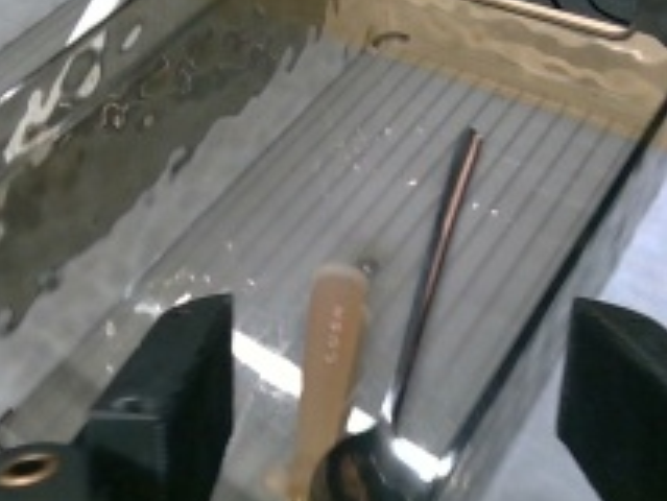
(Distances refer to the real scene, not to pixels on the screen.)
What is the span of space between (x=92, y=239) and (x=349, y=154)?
11.3 cm

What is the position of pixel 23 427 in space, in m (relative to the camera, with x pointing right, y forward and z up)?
(-0.107, 0.232, -0.061)

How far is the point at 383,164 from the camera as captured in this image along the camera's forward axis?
0.946ft

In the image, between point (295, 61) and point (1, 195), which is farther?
point (295, 61)

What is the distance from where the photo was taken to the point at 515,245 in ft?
0.834

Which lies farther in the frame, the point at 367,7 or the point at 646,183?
the point at 367,7

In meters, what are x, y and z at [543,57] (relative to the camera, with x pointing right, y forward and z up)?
(0.090, 0.296, 0.082)

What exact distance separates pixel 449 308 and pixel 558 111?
0.365ft

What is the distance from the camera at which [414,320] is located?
240mm

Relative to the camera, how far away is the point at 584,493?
196 millimetres

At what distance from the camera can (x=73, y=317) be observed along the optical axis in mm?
251

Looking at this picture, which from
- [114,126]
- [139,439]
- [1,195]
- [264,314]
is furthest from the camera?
[264,314]

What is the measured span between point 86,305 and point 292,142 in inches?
4.43

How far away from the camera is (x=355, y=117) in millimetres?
308

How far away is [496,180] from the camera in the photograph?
10.84 inches

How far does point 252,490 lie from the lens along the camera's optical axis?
0.686ft

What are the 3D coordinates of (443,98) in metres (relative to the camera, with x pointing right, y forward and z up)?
(0.049, 0.309, 0.067)

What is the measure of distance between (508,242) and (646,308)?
0.053 meters

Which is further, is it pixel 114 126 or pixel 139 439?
pixel 114 126

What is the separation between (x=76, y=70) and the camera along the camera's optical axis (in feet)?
0.785

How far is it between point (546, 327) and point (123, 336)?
0.158m

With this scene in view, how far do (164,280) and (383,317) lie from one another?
8.7cm

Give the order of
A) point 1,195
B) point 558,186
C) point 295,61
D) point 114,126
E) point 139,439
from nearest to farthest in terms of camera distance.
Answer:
point 139,439 < point 1,195 < point 114,126 < point 558,186 < point 295,61
